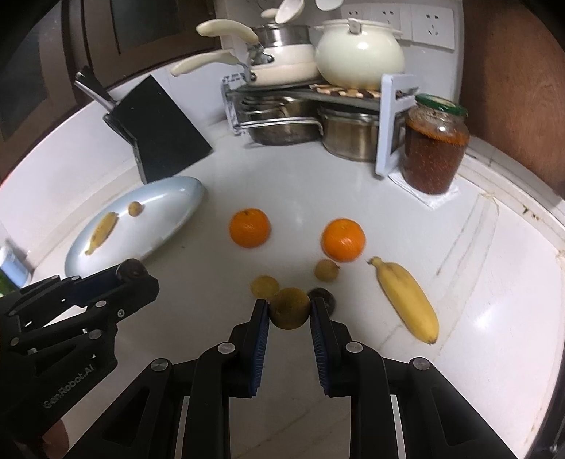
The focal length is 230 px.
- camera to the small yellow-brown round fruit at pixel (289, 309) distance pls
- Roughly 10.8 cm
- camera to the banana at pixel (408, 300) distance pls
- Roughly 16.4 cm
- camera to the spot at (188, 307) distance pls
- Roughly 21.3 cm
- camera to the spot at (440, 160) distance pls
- Roughly 24.5 cm
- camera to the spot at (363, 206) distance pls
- Roughly 29.2 cm
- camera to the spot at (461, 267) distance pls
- Roughly 19.9 cm
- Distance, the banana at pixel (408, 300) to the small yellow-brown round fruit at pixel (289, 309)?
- Roughly 11.9 cm
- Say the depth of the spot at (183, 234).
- Roughly 29.8 cm
